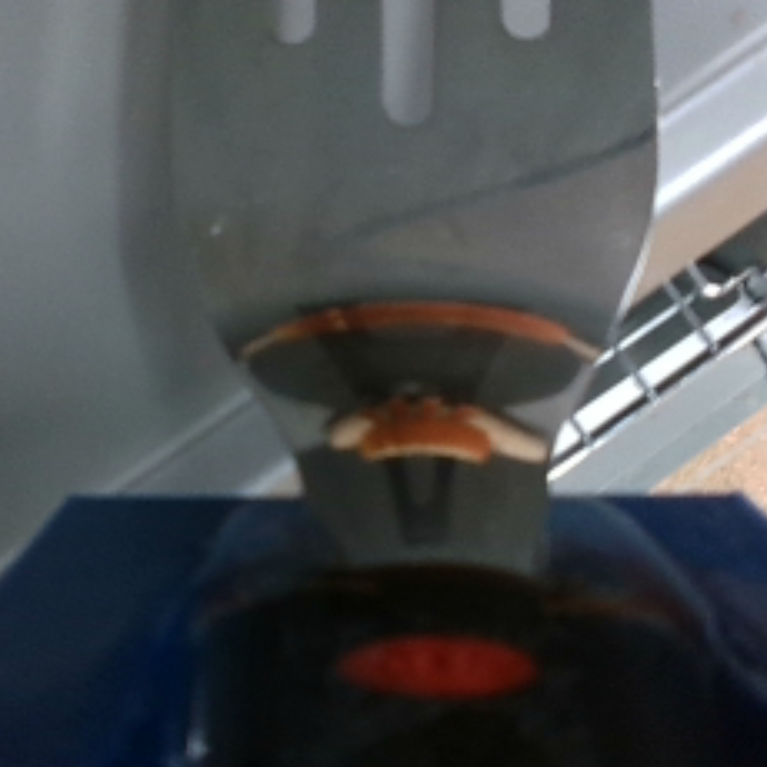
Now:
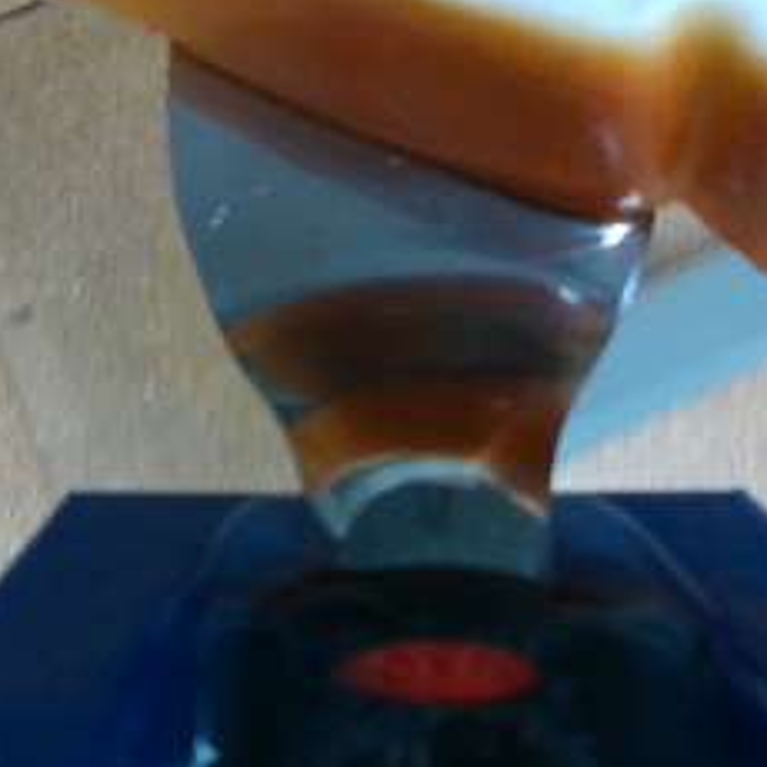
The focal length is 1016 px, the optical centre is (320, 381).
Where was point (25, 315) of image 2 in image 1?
out of view
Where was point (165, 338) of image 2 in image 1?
out of view
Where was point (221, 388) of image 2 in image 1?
out of view
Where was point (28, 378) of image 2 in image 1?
out of view
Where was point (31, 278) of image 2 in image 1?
out of view
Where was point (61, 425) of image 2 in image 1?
out of view
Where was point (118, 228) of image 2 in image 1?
out of view
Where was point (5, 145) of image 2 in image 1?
out of view
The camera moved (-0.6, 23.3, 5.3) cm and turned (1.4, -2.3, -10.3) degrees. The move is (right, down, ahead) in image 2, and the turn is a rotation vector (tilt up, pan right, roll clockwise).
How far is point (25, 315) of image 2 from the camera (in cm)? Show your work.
Match in image 1: out of view, so can't triangulate
Estimated depth ≈ 27.4 cm
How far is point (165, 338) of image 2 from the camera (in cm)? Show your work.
Match in image 1: out of view, so can't triangulate
Estimated depth ≈ 27.4 cm
